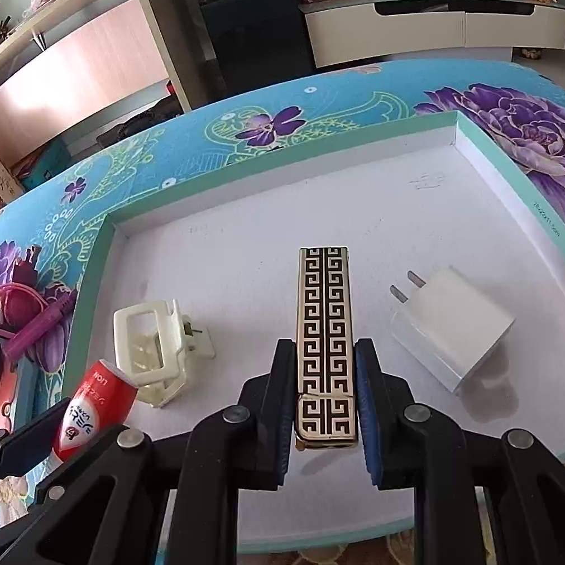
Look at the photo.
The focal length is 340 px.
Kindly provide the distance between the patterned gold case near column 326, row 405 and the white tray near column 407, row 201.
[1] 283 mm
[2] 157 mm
[2] 157 mm
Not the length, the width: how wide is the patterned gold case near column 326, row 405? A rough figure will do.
19 mm
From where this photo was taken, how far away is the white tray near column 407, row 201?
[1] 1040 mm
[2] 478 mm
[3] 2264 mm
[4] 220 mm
[4] 220 mm
